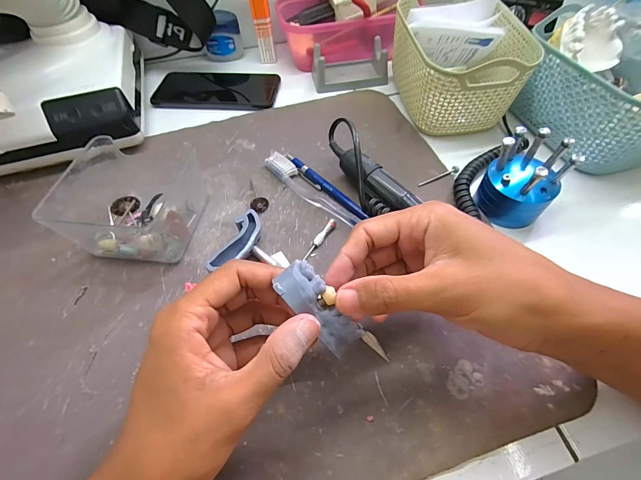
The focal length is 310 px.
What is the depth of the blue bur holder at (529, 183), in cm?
27.4
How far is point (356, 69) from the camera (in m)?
0.400
